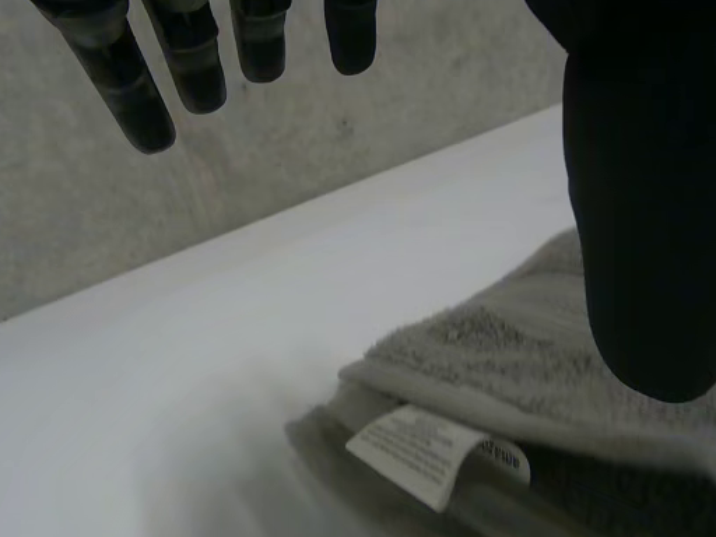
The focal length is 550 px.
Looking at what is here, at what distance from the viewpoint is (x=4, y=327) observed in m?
0.558

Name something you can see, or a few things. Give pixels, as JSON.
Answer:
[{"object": "label", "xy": [439, 453]}]

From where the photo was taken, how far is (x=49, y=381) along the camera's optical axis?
1.430 feet

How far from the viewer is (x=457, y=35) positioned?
775mm

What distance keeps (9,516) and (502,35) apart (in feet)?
2.658

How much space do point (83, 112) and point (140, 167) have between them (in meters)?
0.076

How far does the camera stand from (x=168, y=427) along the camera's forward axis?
0.349 meters

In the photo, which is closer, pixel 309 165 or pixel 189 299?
pixel 189 299

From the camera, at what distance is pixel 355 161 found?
73.7 centimetres

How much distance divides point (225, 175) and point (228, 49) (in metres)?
0.141

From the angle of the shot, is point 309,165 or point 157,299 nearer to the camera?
point 157,299

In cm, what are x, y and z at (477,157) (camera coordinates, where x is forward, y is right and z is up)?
(71.4, 15.6, 14.5)

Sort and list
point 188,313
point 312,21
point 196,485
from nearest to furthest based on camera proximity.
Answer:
point 196,485
point 188,313
point 312,21

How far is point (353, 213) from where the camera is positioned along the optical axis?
0.622m

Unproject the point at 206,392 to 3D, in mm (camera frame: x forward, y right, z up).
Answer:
(373, -103, -84)

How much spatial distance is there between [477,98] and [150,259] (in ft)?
1.676

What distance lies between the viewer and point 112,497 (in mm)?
305

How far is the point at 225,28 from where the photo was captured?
0.626 m
